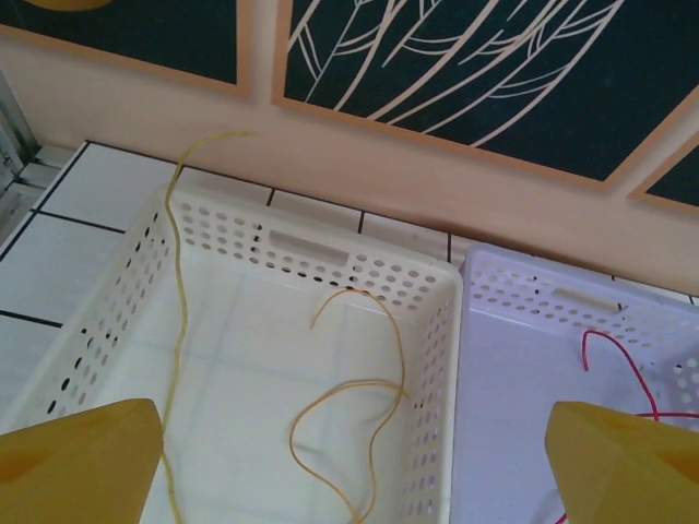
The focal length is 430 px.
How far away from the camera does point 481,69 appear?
13.13 inches

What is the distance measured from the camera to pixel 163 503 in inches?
11.41

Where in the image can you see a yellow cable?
[398, 340]

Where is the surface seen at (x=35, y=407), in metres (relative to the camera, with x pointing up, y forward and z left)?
(-0.084, 0.252, 0.184)

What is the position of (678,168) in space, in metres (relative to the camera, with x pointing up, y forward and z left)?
(0.085, 0.381, -0.295)

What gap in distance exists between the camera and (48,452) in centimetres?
7.0

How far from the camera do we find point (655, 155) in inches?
14.71

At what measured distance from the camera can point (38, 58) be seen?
0.379m

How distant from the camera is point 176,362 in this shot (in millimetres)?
341

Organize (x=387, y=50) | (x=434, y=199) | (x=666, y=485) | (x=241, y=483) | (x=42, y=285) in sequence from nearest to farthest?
(x=666, y=485) < (x=241, y=483) < (x=387, y=50) < (x=42, y=285) < (x=434, y=199)

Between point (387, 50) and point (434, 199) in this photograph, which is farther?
point (434, 199)

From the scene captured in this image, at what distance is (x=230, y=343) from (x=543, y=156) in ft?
1.056

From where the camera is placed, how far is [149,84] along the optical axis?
38.6 centimetres

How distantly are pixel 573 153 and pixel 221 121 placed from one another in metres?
0.325

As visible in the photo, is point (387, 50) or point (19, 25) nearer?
point (387, 50)

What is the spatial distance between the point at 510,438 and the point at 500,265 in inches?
5.76

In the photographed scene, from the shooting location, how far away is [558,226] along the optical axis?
0.457m

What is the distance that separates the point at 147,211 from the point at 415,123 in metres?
0.234
